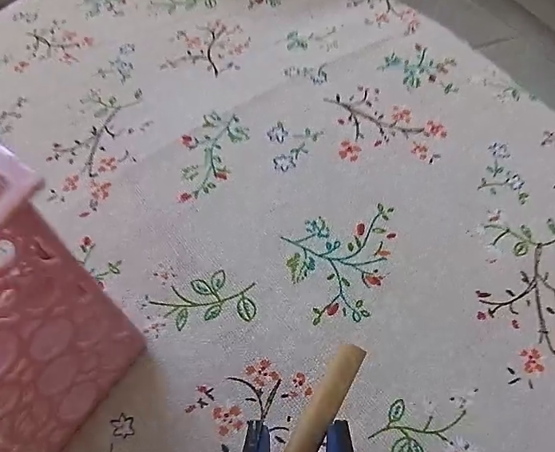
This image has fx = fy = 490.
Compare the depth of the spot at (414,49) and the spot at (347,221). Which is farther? the spot at (414,49)
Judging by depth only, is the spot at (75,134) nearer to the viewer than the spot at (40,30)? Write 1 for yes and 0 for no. 1
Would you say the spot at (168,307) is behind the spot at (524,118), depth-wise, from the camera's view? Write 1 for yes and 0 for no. 0
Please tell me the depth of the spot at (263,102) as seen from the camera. 24.3 cm
